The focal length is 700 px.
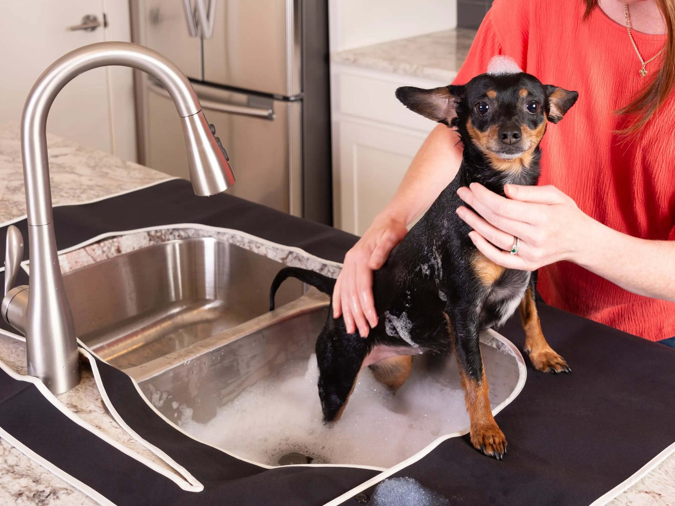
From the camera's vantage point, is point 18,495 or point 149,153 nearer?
point 18,495

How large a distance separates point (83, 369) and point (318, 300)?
0.47m

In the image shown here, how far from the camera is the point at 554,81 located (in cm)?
122

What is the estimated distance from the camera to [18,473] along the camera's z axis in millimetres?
827

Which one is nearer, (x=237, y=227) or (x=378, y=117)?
(x=237, y=227)

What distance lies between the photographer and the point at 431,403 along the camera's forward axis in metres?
1.21

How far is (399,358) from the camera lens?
1180 mm

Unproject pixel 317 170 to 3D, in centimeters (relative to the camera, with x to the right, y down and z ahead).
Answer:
(-8, -35, 301)

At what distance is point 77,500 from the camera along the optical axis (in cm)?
78

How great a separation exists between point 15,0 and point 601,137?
2.73m

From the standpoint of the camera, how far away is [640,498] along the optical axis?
78 centimetres

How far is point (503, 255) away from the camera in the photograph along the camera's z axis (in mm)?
872

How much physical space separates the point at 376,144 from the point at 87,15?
152 centimetres

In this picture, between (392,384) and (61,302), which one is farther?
(392,384)

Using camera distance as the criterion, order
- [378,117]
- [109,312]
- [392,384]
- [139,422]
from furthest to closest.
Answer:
[378,117] > [109,312] > [392,384] > [139,422]

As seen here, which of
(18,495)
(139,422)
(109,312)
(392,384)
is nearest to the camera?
(18,495)

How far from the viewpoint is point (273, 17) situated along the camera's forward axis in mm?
2730

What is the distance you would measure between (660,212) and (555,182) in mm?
188

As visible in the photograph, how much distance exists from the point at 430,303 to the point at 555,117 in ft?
0.98

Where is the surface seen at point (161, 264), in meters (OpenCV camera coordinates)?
(-0.37, 0.02, 1.49)

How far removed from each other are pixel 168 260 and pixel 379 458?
0.65m

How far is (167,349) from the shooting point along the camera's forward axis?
1437 millimetres

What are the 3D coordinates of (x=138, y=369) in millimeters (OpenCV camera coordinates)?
(-322, 189, 1137)
